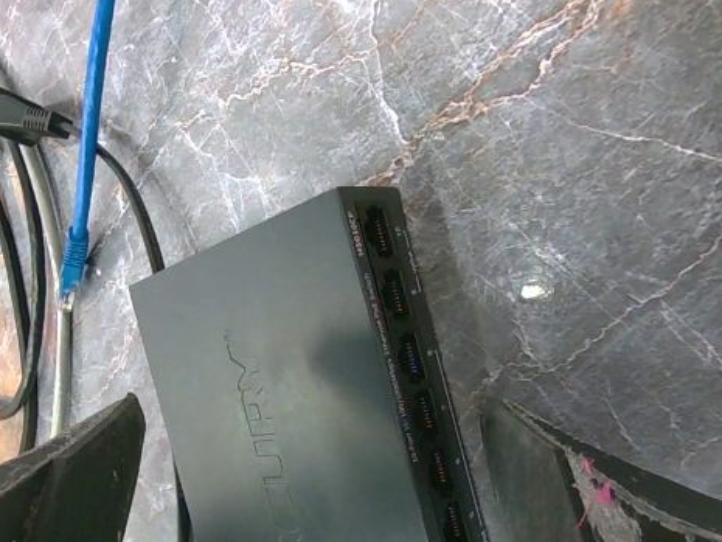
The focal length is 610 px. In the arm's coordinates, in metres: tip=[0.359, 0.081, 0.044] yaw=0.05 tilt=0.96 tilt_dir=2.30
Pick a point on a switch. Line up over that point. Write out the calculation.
Switch: pixel (309, 469)
Going straight down, the gripper lands at: (335, 408)
Error right in the image ≈ -0.010 m
Error up in the image ≈ -0.020 m
Image right, in the arm's axes = (cos(yaw), sin(yaw)) = (cos(0.05), sin(0.05)) = (0.999, 0.050)
Image up, in the arm's axes = (-sin(yaw), cos(yaw)) = (-0.050, 0.999)
Move = error right × image right + error up × image up = -0.010 × (0.999, 0.050) + (-0.020) × (-0.050, 0.999) = (-0.009, -0.020) m
New position = tip + move = (0.359, 0.081) + (-0.009, -0.020) = (0.350, 0.061) m
Distance to move = √((-0.009)² + (-0.020)²) = 0.022 m
Lined up to begin with (within 0.02 m)? 0.022 ≥ 0.02, so no
